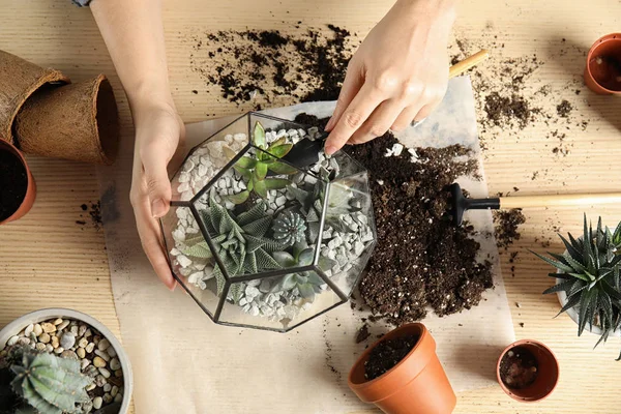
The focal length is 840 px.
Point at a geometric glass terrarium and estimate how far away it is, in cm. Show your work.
Location: (268, 227)
Opposite edges: (185, 158), (351, 293)
Size in pixels = √((351 - 185)² + (293 - 158)²) = 214 px
True size ≈ 19.7 cm
Depth = focal length · true size / size in pixels = 840 · 19.7 / 214 = 77.3 cm
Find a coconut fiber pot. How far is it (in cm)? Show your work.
Location: (71, 122)
Opposite edges: (16, 127), (118, 119)
Size in pixels = √((118 - 16)² + (127 - 119)²) = 102 px
True size ≈ 10.2 cm
Depth = focal length · true size / size in pixels = 840 · 10.2 / 102 = 84.0 cm
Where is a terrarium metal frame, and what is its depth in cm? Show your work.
Location: (261, 273)
Opposite edges: (205, 139), (308, 319)
Size in pixels = √((308 - 205)² + (319 - 139)²) = 207 px
True size ≈ 19.4 cm
Depth = focal length · true size / size in pixels = 840 · 19.4 / 207 = 78.7 cm
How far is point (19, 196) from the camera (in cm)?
85.2
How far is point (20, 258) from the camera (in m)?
0.88
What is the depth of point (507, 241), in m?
0.89
